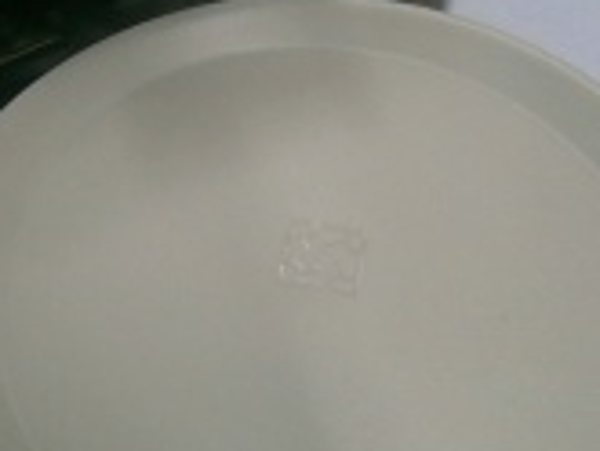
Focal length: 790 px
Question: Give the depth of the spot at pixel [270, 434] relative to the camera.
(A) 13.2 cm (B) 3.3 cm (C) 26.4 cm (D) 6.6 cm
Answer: (D)

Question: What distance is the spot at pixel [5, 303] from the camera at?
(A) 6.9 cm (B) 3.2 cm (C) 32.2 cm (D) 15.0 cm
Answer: (A)

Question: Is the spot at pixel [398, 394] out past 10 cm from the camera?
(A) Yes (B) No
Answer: (B)

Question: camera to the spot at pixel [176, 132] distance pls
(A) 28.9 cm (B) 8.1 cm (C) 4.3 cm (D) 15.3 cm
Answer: (B)

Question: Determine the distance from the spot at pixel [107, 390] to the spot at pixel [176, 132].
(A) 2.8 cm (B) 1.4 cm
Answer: (A)

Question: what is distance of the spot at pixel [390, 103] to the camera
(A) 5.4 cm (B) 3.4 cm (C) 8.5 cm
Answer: (C)

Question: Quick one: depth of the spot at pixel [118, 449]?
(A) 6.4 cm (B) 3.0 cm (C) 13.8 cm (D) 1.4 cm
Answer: (A)

